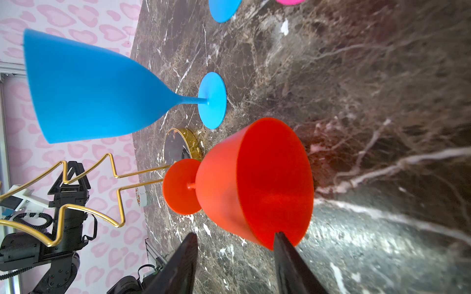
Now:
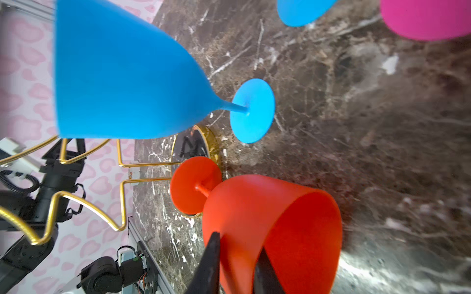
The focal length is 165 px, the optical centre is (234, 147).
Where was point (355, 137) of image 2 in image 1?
[278, 91]
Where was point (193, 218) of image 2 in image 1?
[192, 214]
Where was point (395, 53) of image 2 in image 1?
[285, 18]
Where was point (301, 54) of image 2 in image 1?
[232, 41]
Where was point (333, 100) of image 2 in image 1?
[259, 69]
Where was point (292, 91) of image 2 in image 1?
[233, 73]
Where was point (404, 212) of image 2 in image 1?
[318, 136]
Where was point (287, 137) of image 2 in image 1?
[238, 111]
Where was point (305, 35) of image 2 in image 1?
[232, 26]
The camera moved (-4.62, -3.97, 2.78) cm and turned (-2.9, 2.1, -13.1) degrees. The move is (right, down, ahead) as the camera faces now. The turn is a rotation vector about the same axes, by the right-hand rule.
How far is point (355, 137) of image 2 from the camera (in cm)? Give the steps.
Match in image 1: (278, 91)
Lens distortion: small
Without the rotation = (278, 91) rotated by (2.9, -2.1, 13.1) degrees = (285, 93)
Shift in x = 285 - 355 = -70 px
Pixels from centre = 285 - 234 = 51 px
Depth = (focal length * move right - pixels from centre * move ahead) / shift = (165 * (-4.62) - 51 * 2.78) / (-70) = (-762.3 - 141.78) / (-70) = -904.08 / (-70) = 12.9 cm
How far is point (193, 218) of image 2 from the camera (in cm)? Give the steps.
Match in image 1: (192, 214)
Lens distortion: small
Without the rotation = (192, 214) rotated by (2.9, -2.1, 13.1) degrees = (173, 193)
Shift in y = 193 - 218 = -25 px
Pixels from centre = 193 - 147 = 46 px
Depth = (focal length * move down - pixels from centre * move ahead) / shift = (165 * (-3.97) - 46 * 2.78) / (-25) = (-655.05 - 127.88) / (-25) = -782.93 / (-25) = 31.3 cm
